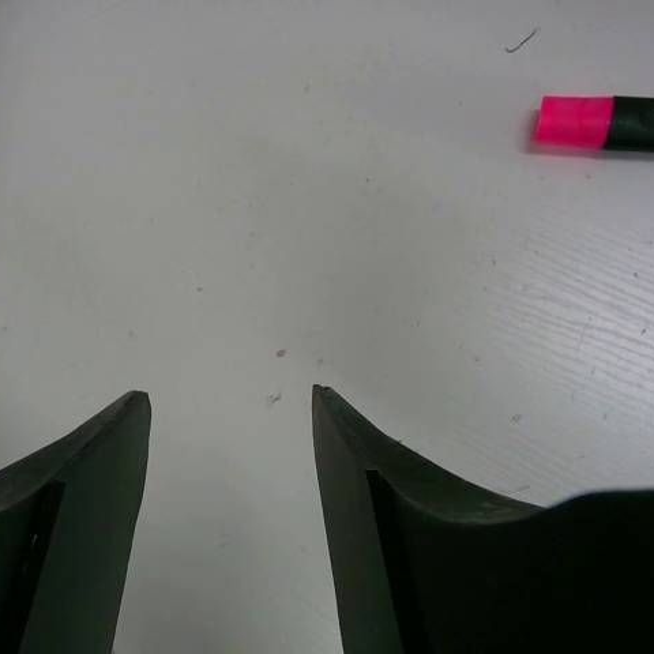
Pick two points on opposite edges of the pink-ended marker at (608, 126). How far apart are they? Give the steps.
Real size ≈ 2.6 cm
Endpoints: (608, 149), (610, 97)
Size in the image = sqrt((610 - 608)^2 + (149 - 97)^2) = 52 px
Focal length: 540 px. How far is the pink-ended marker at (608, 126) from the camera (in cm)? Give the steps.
Distance from the camera = focal length * real size / size in the image = 540 * 2.6 / 52 = 27.0 cm
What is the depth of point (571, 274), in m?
0.27
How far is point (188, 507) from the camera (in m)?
0.32
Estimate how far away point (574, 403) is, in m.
0.26
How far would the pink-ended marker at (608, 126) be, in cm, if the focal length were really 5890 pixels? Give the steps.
Distance from the camera = focal length * real size / size in the image = 5890 * 2.6 / 52 = 294.5 cm
